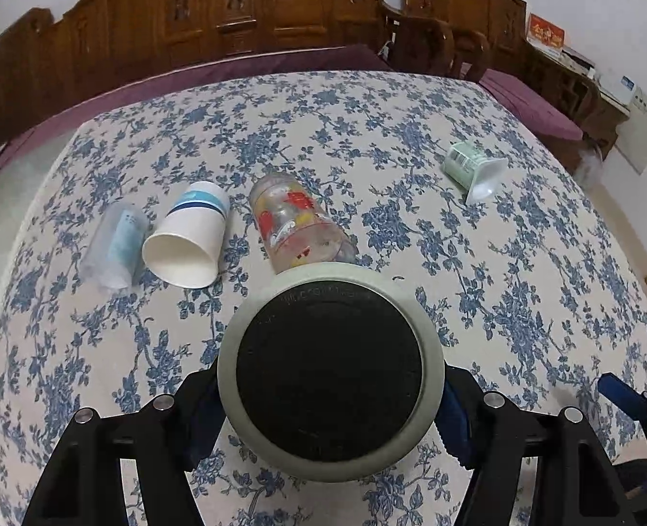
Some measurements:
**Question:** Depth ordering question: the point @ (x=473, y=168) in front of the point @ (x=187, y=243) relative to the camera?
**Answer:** no

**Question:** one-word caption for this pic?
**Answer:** Cups

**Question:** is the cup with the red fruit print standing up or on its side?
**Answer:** lying on its side

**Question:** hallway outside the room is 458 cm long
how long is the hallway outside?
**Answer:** 458 cm

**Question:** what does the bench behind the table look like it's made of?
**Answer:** dark brown wood

